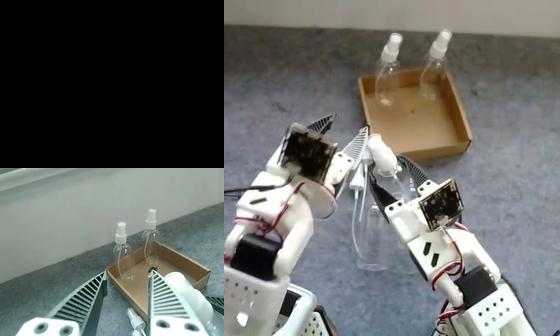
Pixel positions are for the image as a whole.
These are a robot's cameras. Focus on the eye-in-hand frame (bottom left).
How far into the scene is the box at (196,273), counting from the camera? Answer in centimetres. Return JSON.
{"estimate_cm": 32.5}
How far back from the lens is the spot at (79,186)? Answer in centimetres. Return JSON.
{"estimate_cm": 39.9}
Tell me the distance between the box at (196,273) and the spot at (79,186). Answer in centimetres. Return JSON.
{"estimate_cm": 33.8}
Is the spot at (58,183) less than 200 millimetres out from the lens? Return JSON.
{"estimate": false}
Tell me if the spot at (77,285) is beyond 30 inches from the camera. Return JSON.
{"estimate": false}
